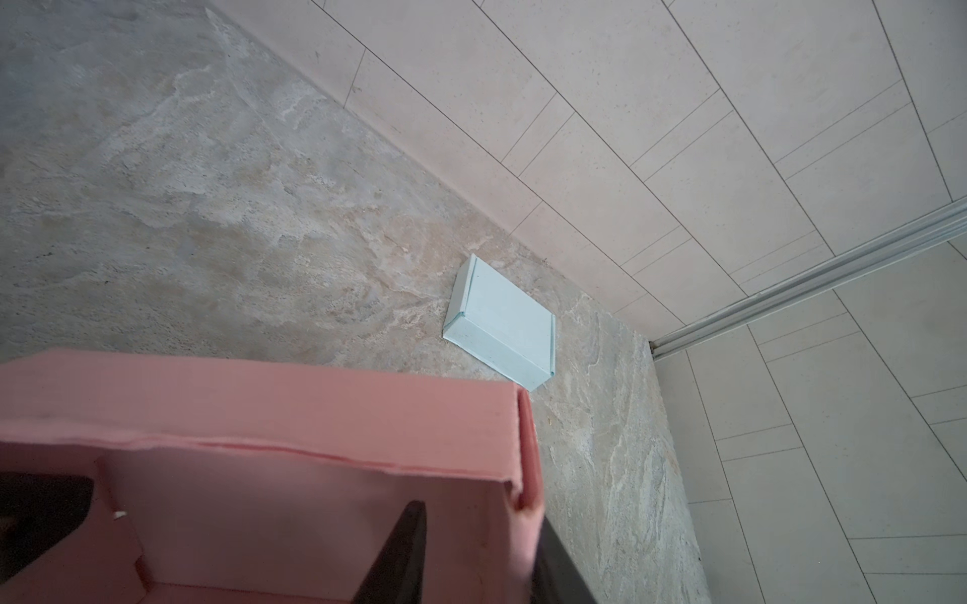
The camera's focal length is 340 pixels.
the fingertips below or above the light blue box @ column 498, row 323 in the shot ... below
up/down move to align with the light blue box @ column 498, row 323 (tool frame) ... 4.0 in down
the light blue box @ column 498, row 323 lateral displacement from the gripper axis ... 1.8 in to the right
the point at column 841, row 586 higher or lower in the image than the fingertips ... lower
